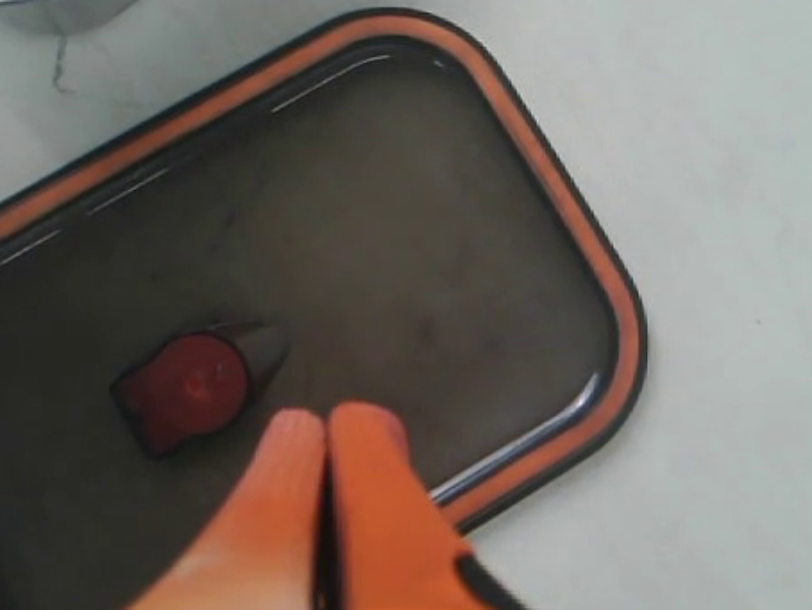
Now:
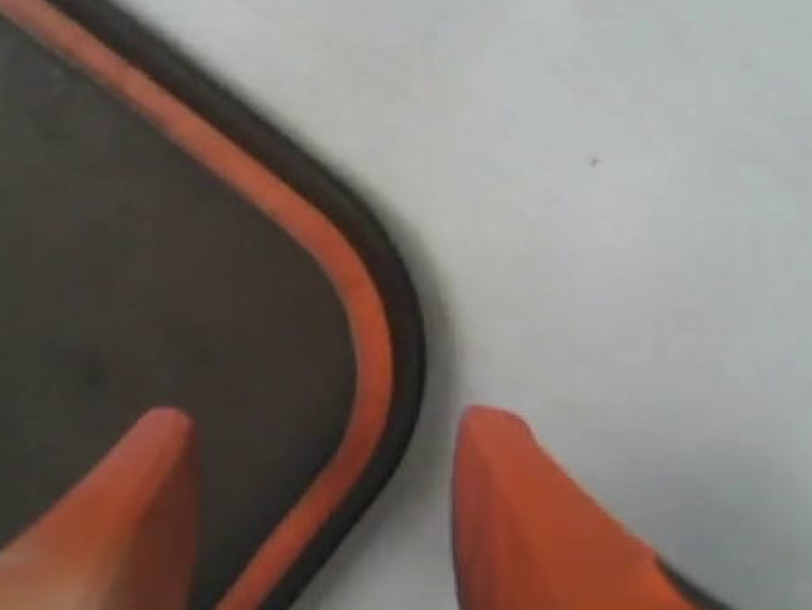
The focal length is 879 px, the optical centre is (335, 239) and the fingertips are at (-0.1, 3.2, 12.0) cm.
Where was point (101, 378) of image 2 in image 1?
[431, 335]
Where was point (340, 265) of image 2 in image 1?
[626, 316]
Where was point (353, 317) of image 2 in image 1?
[623, 345]
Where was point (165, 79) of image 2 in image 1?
[567, 182]
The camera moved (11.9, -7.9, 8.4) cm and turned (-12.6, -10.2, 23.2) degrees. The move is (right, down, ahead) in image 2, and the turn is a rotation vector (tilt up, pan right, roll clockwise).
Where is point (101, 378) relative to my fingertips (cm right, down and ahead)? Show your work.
Same point in image 1: (431, 335)
Lens distortion: small
Without the rotation = (431, 335) rotated by (12.6, 10.2, -23.2) degrees = (584, 65)
Shift in x = 584 - 101 = 483 px
Pixels from centre = 584 - 335 = 249 px
Depth = (focal length * move right - pixels from centre * move ahead) / shift = (879 * 11.9 - 249 * 8.4) / 483 = (10460.1 - 2091.6) / 483 = 8368.5 / 483 = 17.3 cm
Right of the camera = (x - centre x) * depth / focal length = (101 - 335) * 17.3 / 879 = -4.6 cm
Down from the camera = (y - centre y) * depth / focal length = (378 - 239) * 17.3 / 879 = 2.7 cm
Offset = (right, down, depth) - fingertips = (-4.6, 2.7, 17.3) - (-0.1, 3.2, 12.0) = (-4.5, -0.5, 5.3) cm
Between the fingers? no
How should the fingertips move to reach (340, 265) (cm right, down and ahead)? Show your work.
Same point in image 1: (626, 316)
Lens distortion: small
Without the rotation = (626, 316) rotated by (12.6, 10.2, -23.2) degrees = (784, -43)
Shift in x = 784 - 340 = 444 px
Pixels from centre = 784 - 335 = 449 px
Depth = (focal length * move right - pixels from centre * move ahead) / shift = (879 * 11.9 - 449 * 8.4) / 444 = (10460.1 - 3771.6) / 444 = 6688.5 / 444 = 15.1 cm
Right of the camera = (x - centre x) * depth / focal length = (340 - 335) * 15.1 / 879 = 0.1 cm
Down from the camera = (y - centre y) * depth / focal length = (265 - 239) * 15.1 / 879 = 0.4 cm
Offset = (right, down, depth) - fingertips = (0.1, 0.4, 15.1) - (-0.1, 3.2, 12.0) = (0.2, -2.8, 3.1) cm
Between the fingers? no
